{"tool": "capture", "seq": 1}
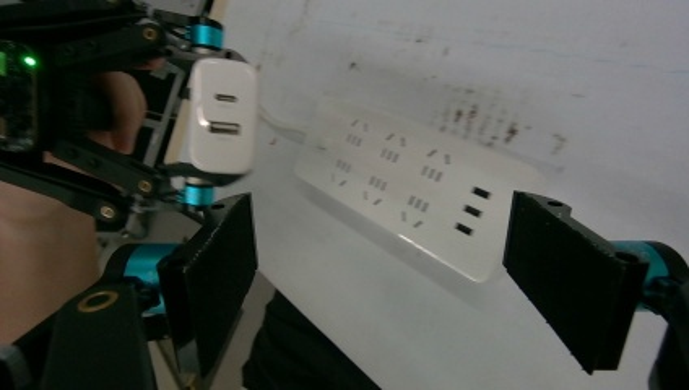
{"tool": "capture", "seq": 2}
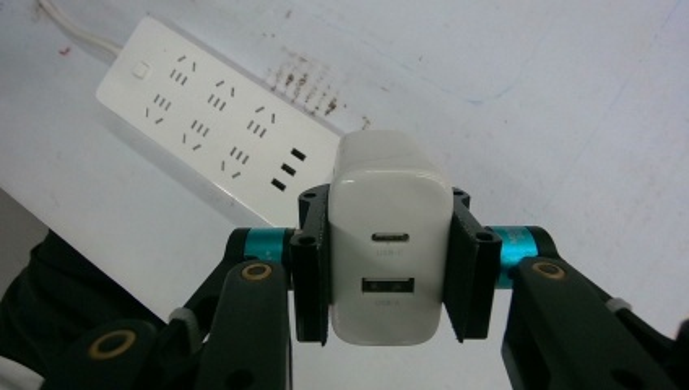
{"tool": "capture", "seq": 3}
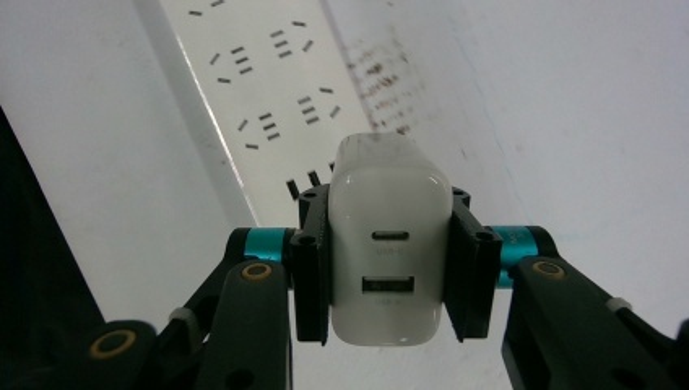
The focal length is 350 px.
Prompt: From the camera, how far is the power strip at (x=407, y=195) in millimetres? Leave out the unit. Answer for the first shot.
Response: 281

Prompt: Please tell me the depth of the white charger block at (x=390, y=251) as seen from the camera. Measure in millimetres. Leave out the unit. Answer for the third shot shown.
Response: 88

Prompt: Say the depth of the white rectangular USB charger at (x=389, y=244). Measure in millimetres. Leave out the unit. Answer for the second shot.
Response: 90

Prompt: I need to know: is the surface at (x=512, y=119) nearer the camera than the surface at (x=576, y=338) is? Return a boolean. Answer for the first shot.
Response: false

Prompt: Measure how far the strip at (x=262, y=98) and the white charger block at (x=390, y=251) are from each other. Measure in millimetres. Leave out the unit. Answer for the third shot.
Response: 153

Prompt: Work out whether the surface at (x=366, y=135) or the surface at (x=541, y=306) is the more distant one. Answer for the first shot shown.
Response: surface at (x=366, y=135)

